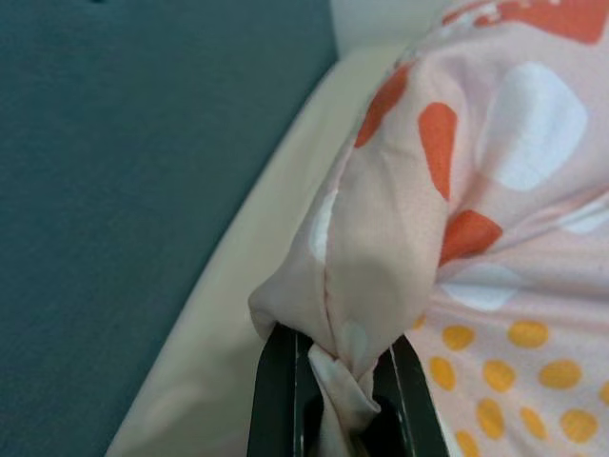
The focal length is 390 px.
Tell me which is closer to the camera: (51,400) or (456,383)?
(456,383)

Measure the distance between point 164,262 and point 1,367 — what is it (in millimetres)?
136

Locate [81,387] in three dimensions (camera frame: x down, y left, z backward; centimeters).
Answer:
(12.8, 18.1, -30.8)

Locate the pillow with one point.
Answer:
[447, 239]

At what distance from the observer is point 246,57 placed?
0.407 m

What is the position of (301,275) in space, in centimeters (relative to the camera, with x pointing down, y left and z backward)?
(0.9, 0.1, -7.5)

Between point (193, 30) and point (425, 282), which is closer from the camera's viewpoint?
point (425, 282)

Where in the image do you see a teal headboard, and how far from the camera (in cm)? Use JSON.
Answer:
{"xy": [125, 190], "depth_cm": 31.3}

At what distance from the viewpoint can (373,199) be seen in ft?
0.242

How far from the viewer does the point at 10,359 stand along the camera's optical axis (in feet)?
0.870

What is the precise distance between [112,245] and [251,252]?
0.114 metres

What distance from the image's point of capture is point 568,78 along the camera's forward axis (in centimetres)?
9.1

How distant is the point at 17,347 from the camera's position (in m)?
0.267

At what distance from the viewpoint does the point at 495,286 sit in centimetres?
10.9

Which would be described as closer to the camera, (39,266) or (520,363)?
(520,363)

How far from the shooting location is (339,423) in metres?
0.066

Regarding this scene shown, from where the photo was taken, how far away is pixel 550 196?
97mm

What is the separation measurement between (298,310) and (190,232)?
32.3 cm

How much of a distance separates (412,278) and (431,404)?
0.069 ft
